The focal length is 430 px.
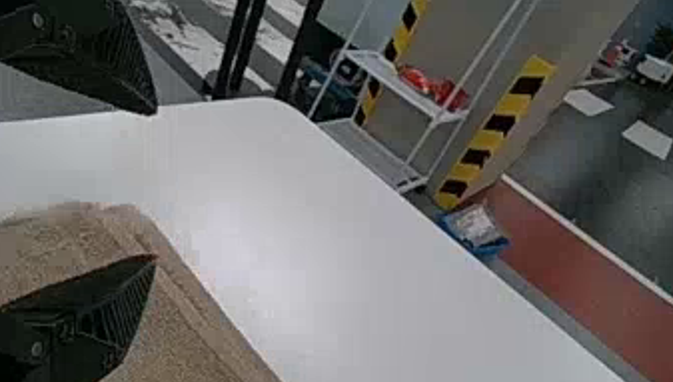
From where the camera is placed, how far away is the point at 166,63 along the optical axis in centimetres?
241.5

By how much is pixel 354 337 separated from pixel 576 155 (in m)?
4.33

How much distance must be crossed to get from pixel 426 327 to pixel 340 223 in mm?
112

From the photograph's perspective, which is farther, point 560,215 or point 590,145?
point 590,145

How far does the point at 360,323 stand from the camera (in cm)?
30.4

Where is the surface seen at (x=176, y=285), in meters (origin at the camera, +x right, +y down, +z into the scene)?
(-0.100, 0.058, 0.264)

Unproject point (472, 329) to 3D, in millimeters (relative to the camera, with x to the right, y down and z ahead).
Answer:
(106, 108, 347)

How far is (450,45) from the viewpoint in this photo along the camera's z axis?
6.498ft

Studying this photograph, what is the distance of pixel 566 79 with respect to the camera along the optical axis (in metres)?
2.11

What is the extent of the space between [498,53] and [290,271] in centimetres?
179.8

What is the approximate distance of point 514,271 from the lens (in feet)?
6.60

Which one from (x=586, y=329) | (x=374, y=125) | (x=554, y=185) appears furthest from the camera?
(x=554, y=185)

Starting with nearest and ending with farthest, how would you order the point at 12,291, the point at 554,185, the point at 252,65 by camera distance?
the point at 12,291 < the point at 252,65 < the point at 554,185

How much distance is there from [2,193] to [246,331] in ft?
0.59

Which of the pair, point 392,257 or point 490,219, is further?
point 490,219

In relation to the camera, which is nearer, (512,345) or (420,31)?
(512,345)

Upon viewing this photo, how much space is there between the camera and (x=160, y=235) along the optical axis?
289 mm

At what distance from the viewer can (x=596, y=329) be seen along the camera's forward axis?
192.7 centimetres

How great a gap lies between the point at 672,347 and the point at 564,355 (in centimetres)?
225.3

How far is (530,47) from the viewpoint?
178.3 centimetres

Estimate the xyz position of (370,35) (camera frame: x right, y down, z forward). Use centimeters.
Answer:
(17.2, -80.3, 222.4)

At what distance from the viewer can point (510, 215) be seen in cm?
246.0

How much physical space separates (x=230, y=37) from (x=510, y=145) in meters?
1.45
